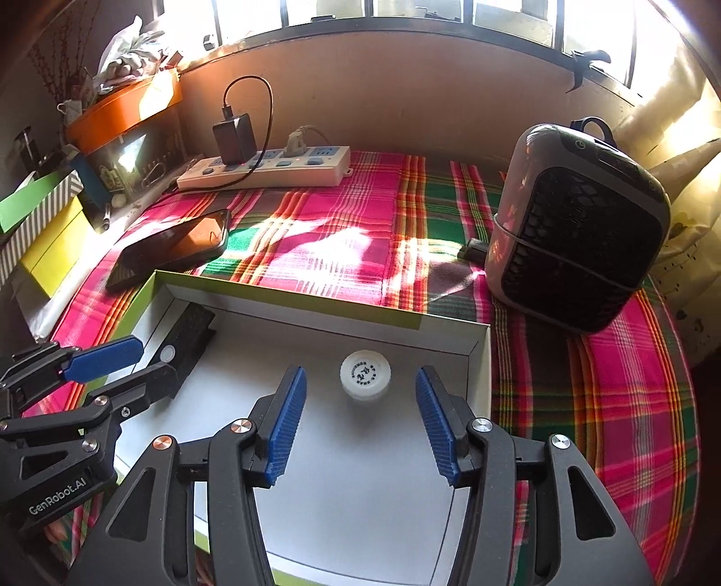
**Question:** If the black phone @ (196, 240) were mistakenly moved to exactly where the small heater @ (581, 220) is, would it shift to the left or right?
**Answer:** right

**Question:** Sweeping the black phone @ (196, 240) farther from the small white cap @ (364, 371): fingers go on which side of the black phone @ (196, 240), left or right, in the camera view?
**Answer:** right

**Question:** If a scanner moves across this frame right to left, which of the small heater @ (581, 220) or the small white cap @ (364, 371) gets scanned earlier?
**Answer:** the small heater

